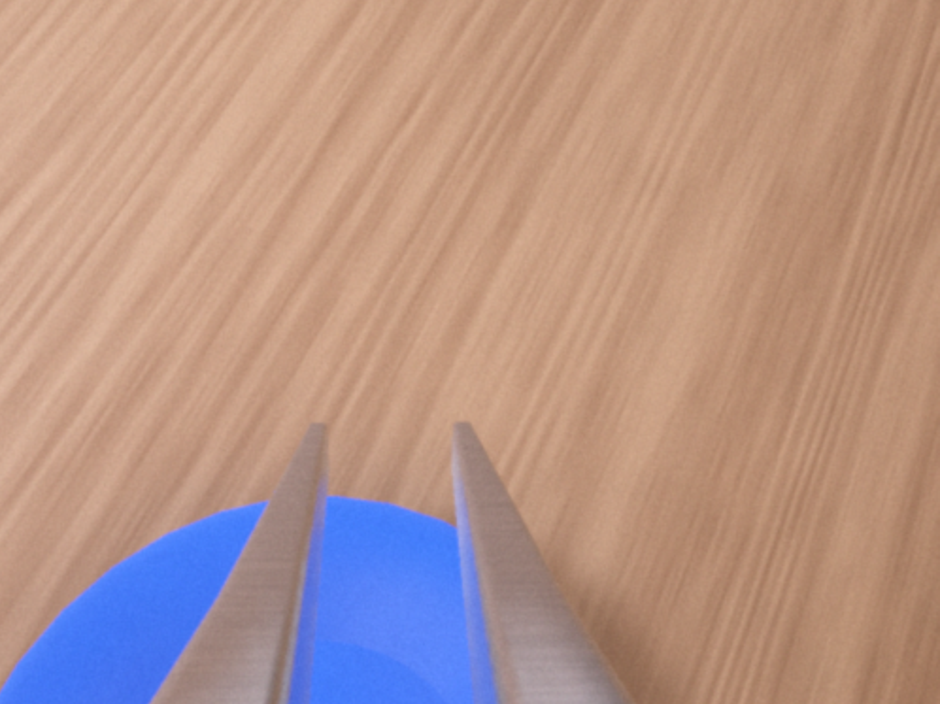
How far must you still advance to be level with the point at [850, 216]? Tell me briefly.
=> Something like 152mm.
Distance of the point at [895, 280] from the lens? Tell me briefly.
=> Approximately 280mm.
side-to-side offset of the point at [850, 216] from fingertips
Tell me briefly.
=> Roughly 156mm right for the point at [850, 216].
